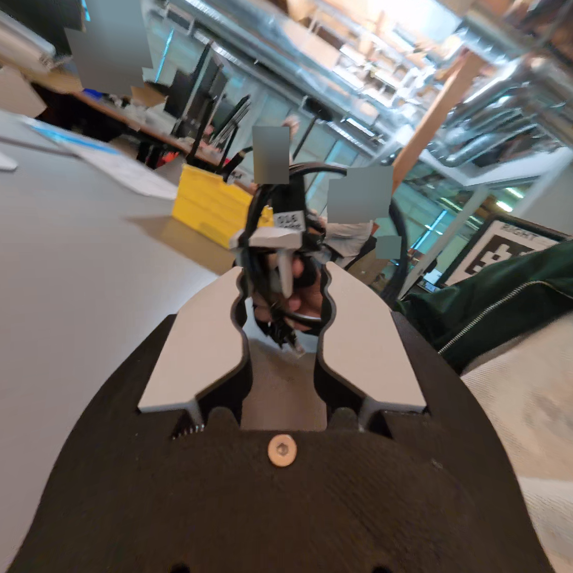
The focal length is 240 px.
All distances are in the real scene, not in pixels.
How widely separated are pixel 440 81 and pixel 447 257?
2.560 meters

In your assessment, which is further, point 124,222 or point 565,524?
point 124,222

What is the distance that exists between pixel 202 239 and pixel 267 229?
0.331 meters

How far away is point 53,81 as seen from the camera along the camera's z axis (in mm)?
292

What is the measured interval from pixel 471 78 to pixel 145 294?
11.497 feet

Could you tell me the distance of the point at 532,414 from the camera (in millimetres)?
227

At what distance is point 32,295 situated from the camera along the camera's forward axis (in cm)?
18.1

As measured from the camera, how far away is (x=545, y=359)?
24.0cm

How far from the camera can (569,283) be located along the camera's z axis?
0.240 meters

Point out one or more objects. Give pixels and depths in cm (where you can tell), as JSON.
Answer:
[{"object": "cable", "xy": [260, 279]}, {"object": "yellow bin", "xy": [211, 204], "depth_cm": 47.2}, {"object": "dark green sleeve", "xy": [480, 303]}]

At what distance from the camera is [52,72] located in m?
0.286

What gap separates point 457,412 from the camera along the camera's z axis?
0.061 m

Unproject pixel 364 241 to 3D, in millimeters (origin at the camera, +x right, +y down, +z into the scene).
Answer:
(699, -407, 2163)

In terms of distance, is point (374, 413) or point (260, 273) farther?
point (260, 273)

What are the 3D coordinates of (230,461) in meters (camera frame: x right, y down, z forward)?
(-0.011, 0.035, 0.048)

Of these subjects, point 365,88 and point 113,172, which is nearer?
point 113,172

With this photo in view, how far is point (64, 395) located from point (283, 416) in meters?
0.155

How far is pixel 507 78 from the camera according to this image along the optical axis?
184.7 centimetres
